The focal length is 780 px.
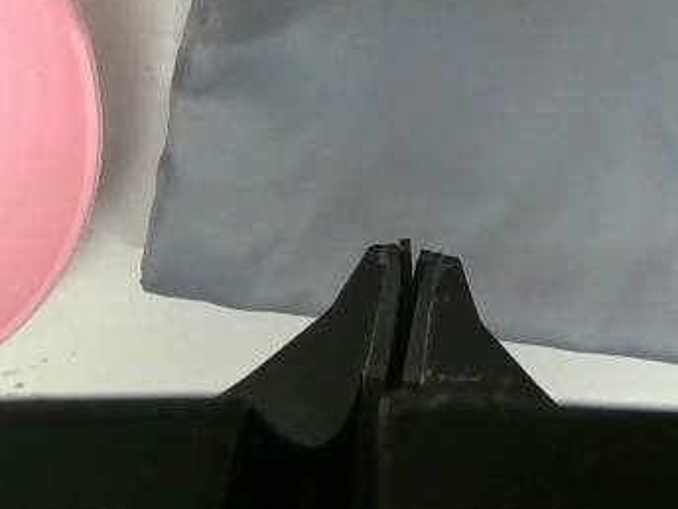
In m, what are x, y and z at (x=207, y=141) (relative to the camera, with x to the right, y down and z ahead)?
(-0.033, -0.029, 0.203)

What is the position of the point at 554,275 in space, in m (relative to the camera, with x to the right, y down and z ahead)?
(0.071, 0.007, 0.250)

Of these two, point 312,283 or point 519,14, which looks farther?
point 312,283

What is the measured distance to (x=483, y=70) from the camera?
0.20 m

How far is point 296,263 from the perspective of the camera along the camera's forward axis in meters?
0.23

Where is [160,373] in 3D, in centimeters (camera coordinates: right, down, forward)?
(-5.6, 3.7, 26.0)

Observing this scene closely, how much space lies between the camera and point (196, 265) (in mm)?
220

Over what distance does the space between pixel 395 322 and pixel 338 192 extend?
0.10 m

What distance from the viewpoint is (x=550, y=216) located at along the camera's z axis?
234mm

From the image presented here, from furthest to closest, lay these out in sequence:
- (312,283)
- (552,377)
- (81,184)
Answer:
(552,377) → (312,283) → (81,184)

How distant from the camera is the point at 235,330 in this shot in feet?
0.83

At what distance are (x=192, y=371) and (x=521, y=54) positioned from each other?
145 mm

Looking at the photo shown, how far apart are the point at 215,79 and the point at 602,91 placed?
106 mm

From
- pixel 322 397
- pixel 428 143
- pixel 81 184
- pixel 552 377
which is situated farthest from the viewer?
pixel 552 377

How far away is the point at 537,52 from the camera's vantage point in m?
0.20

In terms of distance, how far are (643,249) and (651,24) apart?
8.3 cm

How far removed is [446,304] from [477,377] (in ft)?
0.09

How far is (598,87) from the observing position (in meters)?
0.21

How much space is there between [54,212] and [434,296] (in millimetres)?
113

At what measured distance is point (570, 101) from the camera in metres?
0.21

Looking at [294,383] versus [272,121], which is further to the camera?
[272,121]

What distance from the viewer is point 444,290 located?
0.12m

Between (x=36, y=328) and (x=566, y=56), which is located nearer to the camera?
(x=566, y=56)
